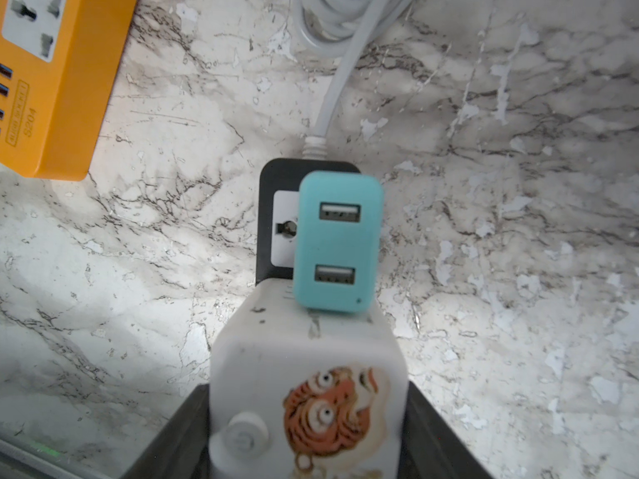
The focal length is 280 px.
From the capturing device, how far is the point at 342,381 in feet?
0.246

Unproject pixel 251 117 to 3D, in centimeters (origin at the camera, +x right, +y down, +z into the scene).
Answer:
(-4.1, -6.7, 16.3)

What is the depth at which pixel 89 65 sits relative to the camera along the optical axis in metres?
0.148

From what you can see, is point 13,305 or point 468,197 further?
point 13,305

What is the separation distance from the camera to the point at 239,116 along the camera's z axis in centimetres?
16.4

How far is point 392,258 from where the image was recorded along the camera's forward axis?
165 millimetres

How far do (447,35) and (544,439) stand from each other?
213 mm

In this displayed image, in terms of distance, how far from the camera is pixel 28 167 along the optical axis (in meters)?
0.145

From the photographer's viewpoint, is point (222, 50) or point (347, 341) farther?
point (222, 50)

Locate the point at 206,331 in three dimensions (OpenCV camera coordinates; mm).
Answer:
(-75, 57, 179)

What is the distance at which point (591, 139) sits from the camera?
15.2 cm

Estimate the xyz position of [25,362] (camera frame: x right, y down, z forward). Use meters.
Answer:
(-0.227, 0.089, 0.195)

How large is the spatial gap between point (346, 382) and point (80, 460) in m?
0.262

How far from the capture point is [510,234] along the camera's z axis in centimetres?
15.9

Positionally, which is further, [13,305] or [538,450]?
[13,305]

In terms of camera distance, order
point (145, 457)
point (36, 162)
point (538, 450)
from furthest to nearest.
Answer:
point (538, 450)
point (36, 162)
point (145, 457)

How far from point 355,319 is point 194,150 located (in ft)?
0.461

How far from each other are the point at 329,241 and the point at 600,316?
165mm

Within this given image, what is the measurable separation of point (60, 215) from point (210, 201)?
0.113m

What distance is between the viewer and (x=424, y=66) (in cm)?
15.4

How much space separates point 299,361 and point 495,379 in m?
0.146

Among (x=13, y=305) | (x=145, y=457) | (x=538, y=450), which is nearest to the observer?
(x=145, y=457)

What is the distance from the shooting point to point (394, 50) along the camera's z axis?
0.154 meters
